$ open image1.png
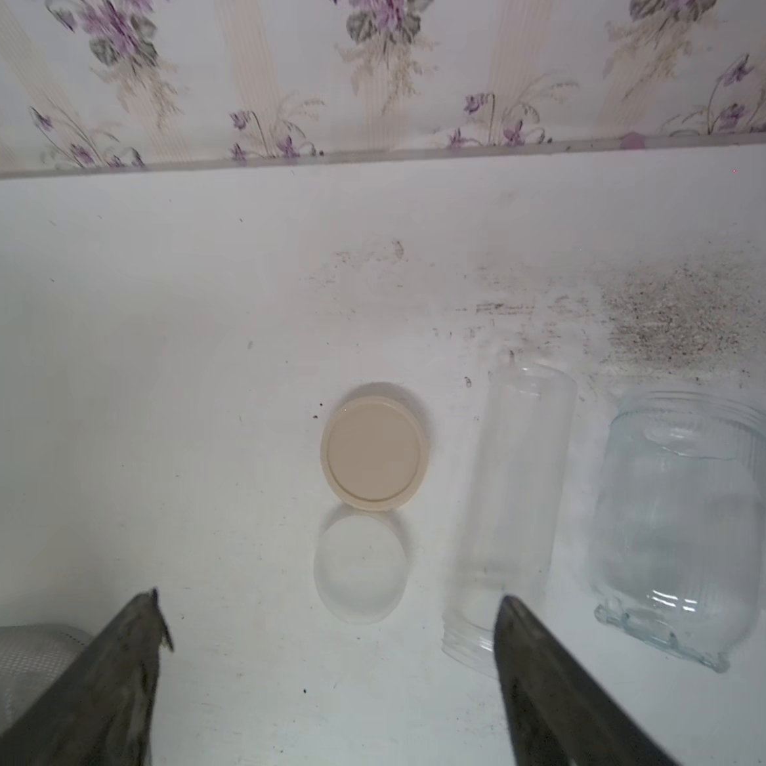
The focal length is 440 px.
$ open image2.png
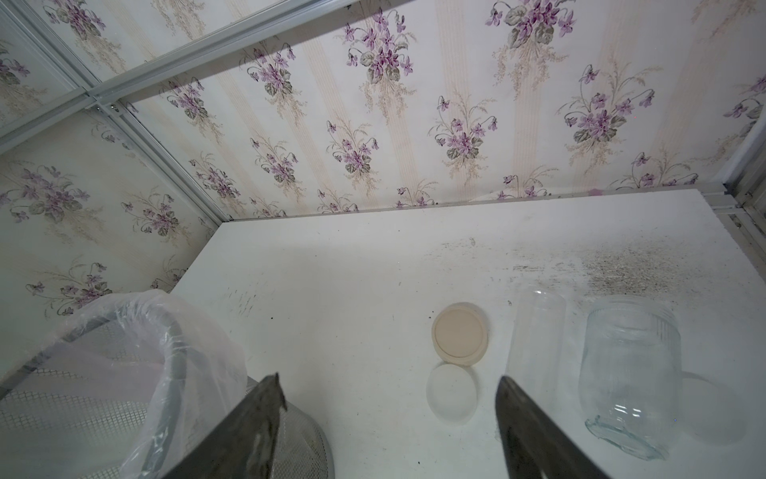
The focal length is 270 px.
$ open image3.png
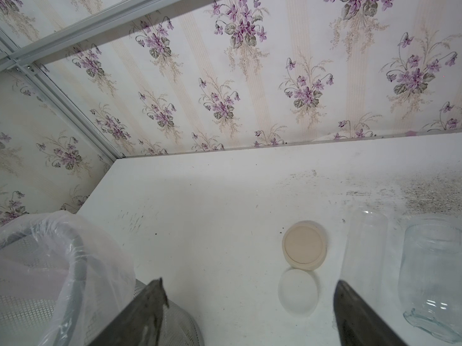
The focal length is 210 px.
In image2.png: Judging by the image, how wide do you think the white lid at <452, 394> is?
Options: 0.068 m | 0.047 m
0.068 m
